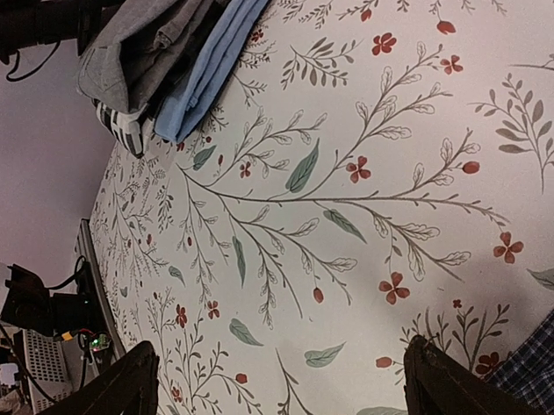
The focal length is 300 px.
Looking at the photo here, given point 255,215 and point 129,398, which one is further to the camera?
point 255,215

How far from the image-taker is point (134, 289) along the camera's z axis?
300 mm

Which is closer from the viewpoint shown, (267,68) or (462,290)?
(462,290)

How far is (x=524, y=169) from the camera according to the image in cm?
9.5

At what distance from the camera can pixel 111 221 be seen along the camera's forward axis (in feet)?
1.267

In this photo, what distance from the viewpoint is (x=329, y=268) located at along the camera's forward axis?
0.151 m

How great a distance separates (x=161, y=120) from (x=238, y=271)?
14.7 centimetres

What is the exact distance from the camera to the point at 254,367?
6.74 inches

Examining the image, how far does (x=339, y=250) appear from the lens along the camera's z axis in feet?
0.490

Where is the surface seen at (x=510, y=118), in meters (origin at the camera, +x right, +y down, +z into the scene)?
(0.104, -0.039, 0.101)

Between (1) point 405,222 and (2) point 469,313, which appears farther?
(1) point 405,222

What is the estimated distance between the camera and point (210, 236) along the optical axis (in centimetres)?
22.1

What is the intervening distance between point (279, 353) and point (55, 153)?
50.7 cm

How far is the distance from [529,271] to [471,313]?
0.030m

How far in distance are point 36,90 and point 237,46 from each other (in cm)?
38.1

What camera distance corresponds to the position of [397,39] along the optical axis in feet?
0.475

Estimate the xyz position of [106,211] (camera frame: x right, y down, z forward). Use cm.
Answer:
(-26.2, 0.6, 41.1)

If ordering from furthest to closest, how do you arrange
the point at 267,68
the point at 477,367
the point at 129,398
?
1. the point at 267,68
2. the point at 477,367
3. the point at 129,398

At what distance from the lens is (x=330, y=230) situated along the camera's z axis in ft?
0.510

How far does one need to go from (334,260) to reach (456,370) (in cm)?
9.0

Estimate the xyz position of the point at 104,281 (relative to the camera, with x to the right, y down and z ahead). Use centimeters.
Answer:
(-24.8, 10.6, 37.4)

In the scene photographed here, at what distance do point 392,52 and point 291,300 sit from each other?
0.153 metres

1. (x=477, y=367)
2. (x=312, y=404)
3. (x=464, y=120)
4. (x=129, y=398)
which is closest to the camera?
(x=129, y=398)
